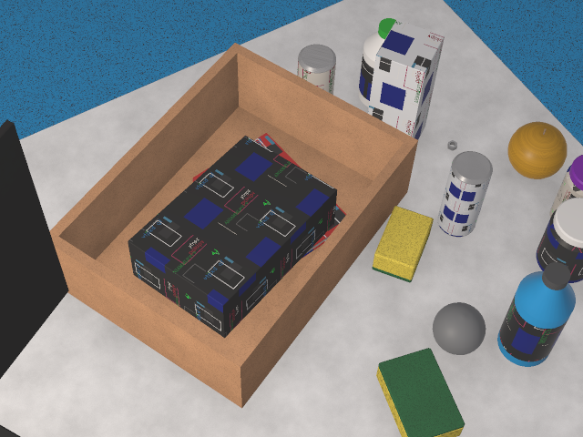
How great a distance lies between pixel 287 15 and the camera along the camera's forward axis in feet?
9.398

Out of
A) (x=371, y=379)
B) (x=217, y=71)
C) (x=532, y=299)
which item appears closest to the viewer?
(x=532, y=299)

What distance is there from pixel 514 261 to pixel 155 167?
1.659 feet

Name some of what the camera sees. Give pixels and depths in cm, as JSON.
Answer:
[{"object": "ball", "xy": [459, 329], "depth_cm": 124.6}]

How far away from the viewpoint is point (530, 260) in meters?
1.376

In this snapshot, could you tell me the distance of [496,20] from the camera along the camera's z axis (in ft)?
9.429

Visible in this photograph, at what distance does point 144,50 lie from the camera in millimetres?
2780

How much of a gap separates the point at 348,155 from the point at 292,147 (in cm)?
8.9

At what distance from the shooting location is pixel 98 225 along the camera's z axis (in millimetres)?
1315

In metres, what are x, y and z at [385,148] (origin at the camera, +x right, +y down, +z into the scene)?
(0.128, -0.094, 1.365)

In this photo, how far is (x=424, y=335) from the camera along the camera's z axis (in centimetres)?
130.9

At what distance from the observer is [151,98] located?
1517mm

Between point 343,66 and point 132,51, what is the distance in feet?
4.396

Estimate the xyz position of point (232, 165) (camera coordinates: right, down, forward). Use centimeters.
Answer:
(-7.8, -7.0, 133.0)

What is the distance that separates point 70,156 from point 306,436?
539 mm

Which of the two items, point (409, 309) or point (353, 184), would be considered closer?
point (409, 309)

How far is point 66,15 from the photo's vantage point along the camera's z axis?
2.845m

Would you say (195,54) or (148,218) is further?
(195,54)
